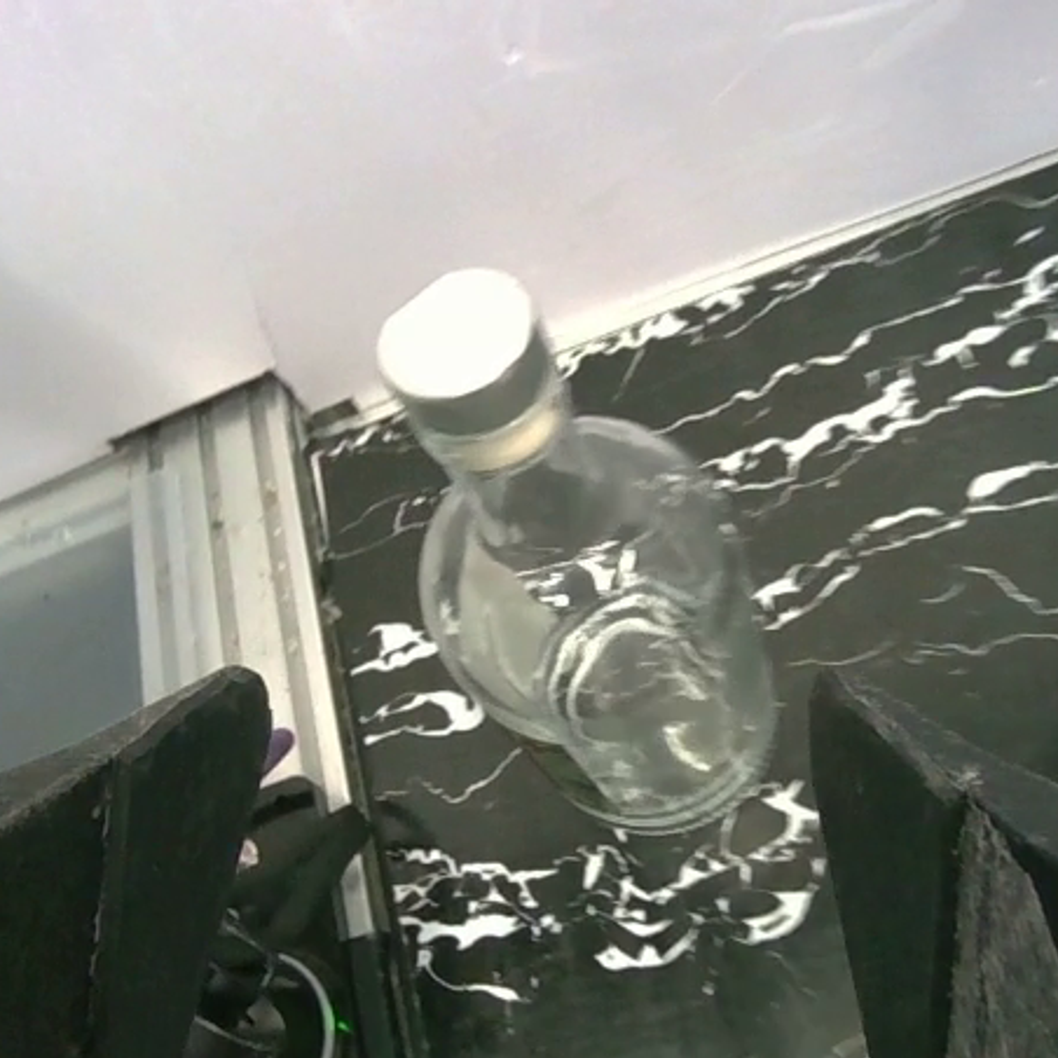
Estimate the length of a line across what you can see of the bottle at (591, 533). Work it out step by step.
True span: about 8.9 cm
Opposite edges: (452, 673), (677, 448)
Apparent span = sqrt((677 - 452)^2 + (673 - 448)^2) = 318 px
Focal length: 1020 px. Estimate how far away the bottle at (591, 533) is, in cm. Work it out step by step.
Depth = focal length * true span / apparent span = 1020 * 8.9 / 318 = 28.5 cm
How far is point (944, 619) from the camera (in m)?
0.391
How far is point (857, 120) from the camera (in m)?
0.476
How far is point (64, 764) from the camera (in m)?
0.104
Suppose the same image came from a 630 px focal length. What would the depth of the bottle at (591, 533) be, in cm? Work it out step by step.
Depth = focal length * true span / apparent span = 630 * 8.9 / 318 = 17.6 cm
